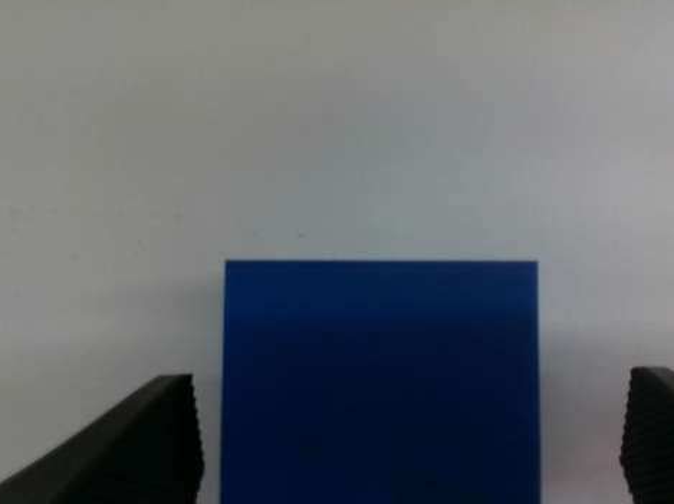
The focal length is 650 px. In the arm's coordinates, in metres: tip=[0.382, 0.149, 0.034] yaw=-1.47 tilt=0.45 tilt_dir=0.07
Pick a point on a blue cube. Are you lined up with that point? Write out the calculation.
Blue cube: at (380, 375)
Spot straight below the gripper: (420, 423)
Error right in the picture ≈ -0.008 m
Error up in the picture ≈ 0.011 m
Picture right, in the arm's axes = (cos(yaw), sin(yaw)) = (cos(-1.47), sin(-1.47)) = (0.101, -0.995)
Picture up, in the arm's axes = (-sin(yaw), cos(yaw)) = (0.995, 0.101)
Move = error right × picture right + error up × picture up = -0.008 × (0.101, -0.995) + 0.011 × (0.995, 0.101) = (0.010, 0.009) m
New position = tip + move = (0.382, 0.149) + (0.010, 0.009) = (0.392, 0.158) m
Distance to move = √(0.010² + 0.009²) = 0.013 m
Lined up (within 0.02 m)? 0.013 < 0.02, so yes
